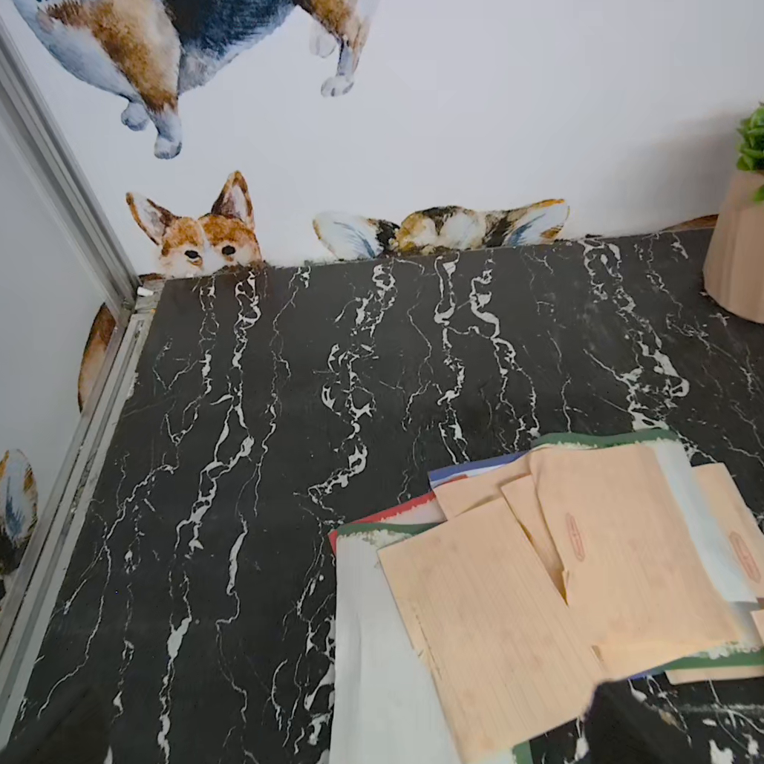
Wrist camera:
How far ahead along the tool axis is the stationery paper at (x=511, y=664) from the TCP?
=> roughly 157 mm
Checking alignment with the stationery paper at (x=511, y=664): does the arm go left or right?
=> right
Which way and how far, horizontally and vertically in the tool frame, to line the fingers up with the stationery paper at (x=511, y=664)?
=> 102 mm to the right, 179 mm down
